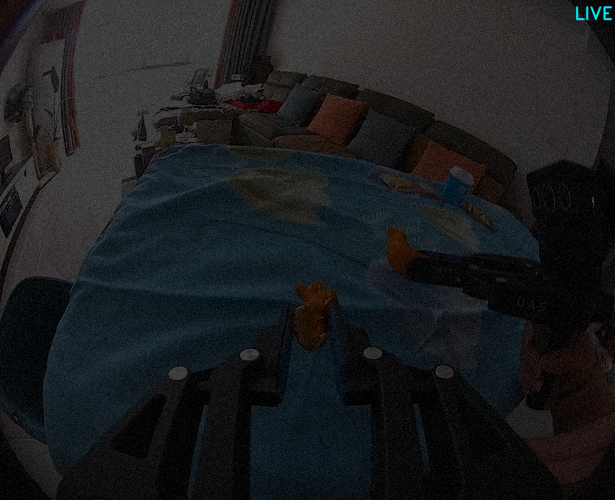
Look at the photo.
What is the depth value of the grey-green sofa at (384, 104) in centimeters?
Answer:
155.4 cm
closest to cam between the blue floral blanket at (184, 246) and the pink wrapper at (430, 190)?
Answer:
The blue floral blanket
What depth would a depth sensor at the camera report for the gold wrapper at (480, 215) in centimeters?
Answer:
40.4 cm
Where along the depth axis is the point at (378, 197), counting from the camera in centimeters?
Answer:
35.1 cm
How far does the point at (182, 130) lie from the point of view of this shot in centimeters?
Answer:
119.7 cm
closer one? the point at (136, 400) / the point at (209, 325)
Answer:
The point at (136, 400)
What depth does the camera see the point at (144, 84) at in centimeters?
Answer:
272.2 cm
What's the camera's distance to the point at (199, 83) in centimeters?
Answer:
283.2 cm
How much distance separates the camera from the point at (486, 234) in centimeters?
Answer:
37.5 cm
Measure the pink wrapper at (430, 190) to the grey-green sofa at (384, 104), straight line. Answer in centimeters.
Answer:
155.5 cm
